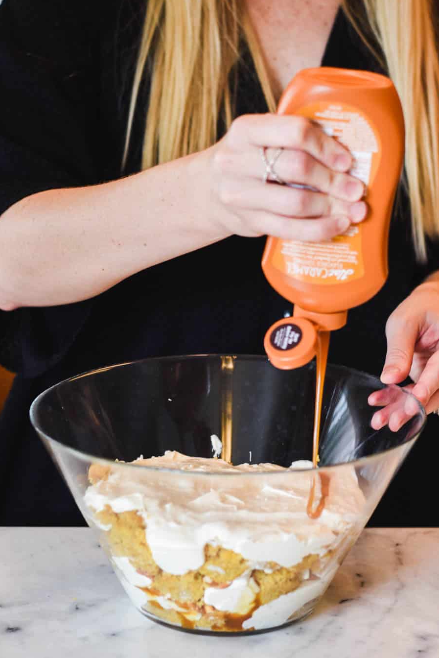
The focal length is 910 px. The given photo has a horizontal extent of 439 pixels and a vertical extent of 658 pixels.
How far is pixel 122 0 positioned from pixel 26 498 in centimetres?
62

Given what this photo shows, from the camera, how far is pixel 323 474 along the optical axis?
65cm

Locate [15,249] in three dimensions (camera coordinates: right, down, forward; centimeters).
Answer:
(-21, -8, 96)

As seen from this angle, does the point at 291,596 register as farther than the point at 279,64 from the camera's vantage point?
No

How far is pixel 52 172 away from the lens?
3.32 ft

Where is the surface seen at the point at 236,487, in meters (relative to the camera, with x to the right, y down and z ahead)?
(0.01, 0.13, 0.72)

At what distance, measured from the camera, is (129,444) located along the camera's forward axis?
34.3 inches

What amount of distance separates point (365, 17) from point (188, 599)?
0.78m

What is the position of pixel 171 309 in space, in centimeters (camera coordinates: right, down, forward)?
(-6, -2, 113)

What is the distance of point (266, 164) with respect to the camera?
66cm

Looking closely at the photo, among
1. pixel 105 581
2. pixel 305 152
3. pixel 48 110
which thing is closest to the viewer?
pixel 305 152

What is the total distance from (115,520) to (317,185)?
299 millimetres

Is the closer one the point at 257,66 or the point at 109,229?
the point at 109,229

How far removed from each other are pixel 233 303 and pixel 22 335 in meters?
0.26

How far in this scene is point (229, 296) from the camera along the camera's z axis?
1128mm

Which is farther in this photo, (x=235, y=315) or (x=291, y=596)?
(x=235, y=315)

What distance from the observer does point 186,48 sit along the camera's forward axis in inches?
42.4

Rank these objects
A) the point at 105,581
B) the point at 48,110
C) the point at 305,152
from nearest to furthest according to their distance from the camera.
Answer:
1. the point at 305,152
2. the point at 105,581
3. the point at 48,110

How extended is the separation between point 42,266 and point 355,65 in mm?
485

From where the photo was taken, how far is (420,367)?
36.1 inches

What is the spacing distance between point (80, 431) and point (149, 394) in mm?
88

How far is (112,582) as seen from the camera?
80cm

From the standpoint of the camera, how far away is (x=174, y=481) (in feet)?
2.31
